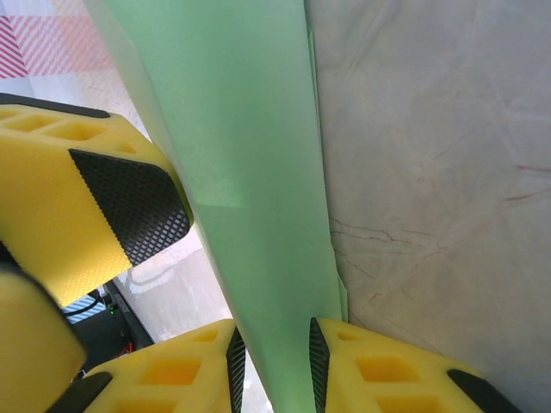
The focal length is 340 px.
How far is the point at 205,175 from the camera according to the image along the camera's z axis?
67 mm

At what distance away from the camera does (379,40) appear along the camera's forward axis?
57 millimetres

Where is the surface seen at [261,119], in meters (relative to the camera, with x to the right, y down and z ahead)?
(-0.002, -0.018, 0.067)

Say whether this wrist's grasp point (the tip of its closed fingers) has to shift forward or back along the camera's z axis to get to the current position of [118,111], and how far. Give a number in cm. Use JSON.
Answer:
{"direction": "forward", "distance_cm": 9.8}

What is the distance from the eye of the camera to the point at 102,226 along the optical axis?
7.2cm

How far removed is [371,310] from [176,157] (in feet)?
0.184

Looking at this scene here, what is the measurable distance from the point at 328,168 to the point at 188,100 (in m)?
0.033

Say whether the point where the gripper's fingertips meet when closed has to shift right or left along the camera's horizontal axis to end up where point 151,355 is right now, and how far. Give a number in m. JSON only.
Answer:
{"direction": "left", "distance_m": 0.026}

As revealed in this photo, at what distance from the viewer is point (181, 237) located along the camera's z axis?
0.071 metres

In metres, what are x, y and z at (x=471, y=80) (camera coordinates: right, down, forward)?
(0.029, -0.018, 0.048)

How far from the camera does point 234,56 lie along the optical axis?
62 millimetres

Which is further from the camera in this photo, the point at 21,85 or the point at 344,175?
the point at 21,85

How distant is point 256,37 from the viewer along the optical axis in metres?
0.063

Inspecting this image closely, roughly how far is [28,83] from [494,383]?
0.657 meters

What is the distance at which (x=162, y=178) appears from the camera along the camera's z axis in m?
0.065

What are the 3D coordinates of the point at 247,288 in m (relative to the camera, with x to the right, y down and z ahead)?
(-0.005, 0.019, 0.078)

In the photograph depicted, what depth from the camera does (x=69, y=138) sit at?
7.8cm

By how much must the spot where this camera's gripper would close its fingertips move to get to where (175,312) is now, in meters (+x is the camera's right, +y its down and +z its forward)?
(-0.069, 0.038, 0.143)

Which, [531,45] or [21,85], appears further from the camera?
[21,85]

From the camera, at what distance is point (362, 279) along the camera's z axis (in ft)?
0.259

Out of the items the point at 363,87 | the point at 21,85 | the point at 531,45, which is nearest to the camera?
the point at 531,45

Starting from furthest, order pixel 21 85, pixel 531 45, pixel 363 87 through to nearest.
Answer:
pixel 21 85, pixel 363 87, pixel 531 45

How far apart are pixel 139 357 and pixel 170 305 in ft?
0.595

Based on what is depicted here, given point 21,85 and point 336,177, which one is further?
point 21,85

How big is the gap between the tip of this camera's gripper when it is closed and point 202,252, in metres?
0.074

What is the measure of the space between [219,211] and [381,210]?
0.033 metres

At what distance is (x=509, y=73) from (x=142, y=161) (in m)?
0.061
